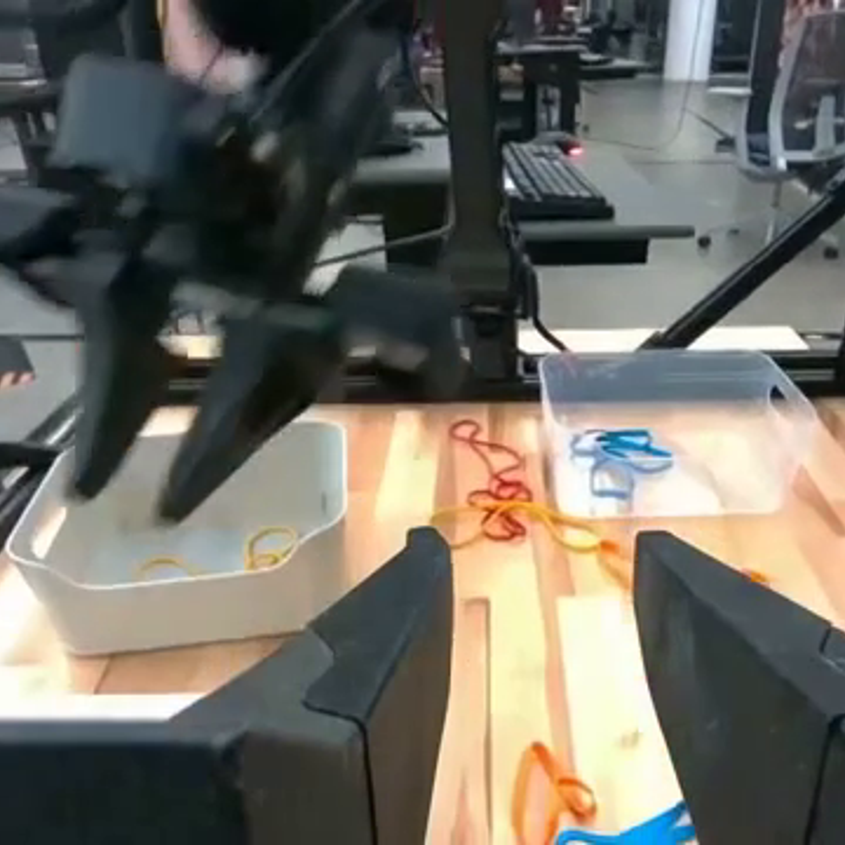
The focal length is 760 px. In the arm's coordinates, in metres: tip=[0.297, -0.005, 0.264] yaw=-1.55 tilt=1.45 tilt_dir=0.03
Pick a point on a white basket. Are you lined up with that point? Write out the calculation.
White basket: pixel (118, 609)
Where the gripper would land if lowered vertically: below the image
Gap right in the image ≈ -0.224 m
Gap up in the image ≈ 0.256 m
Image right, in the arm's axes = (cos(yaw), sin(yaw)) = (cos(-1.55), sin(-1.55)) = (0.021, -1.000)
Image up, in the arm's axes = (-sin(yaw), cos(yaw)) = (1.000, 0.021)
Move = gap right × image right + gap up × image up = -0.224 × (0.021, -1.000) + 0.256 × (1.000, 0.021) = (0.251, 0.229) m
New position = tip + move = (0.297, -0.005) + (0.251, 0.229) = (0.548, 0.224) m
Length of the move = √(0.251² + 0.229²) = 0.340 m
Lined up (within 0.02 m)? 0.340 ≥ 0.02, so no
